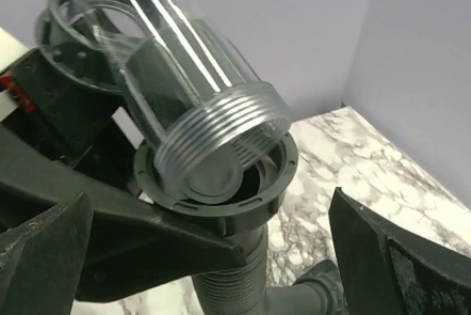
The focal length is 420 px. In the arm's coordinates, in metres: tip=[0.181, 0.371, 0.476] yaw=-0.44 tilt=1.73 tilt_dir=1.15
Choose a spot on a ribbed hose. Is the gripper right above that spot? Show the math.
Ribbed hose: at (248, 312)
Where the gripper would land: (207, 238)
Gap right in the picture ≈ 0.029 m
Gap up in the picture ≈ 0.030 m (measured in the arm's xy plane; from this camera angle, the point appears below the landing spot)
Picture right, in the arm's axes = (cos(yaw), sin(yaw)) = (cos(-0.44), sin(-0.44)) = (0.905, -0.426)
Picture up, in the arm's axes = (-sin(yaw), cos(yaw)) = (0.426, 0.905)
Move = gap right * picture right + gap up * picture up = 0.029 * (0.905, -0.426) + 0.030 * (0.426, 0.905) = (0.039, 0.015) m
New position = tip + move = (0.181, 0.371) + (0.039, 0.015) = (0.220, 0.386) m
Length of the move = sqrt(0.039^2 + 0.015^2) = 0.042 m
Lined up (within 0.02 m)? 0.042 >= 0.02, so no
